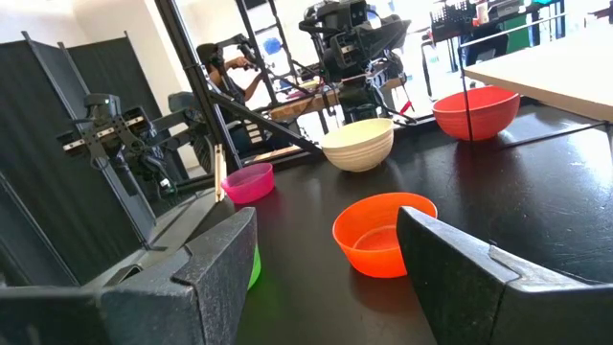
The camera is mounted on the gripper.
Question: Determine whether the surface at [247, 109] is positioned at a distance of less than 6 feet from the camera. True or false?
Answer: True

Question: In terms of depth, which comes first from the camera: the surface at [16, 103] or the surface at [357, 73]?
Answer: surface at [357, 73]

Question: how far between the surface at [16, 103] and the surface at [18, 84]
Give it in feet.
Answer: 0.4

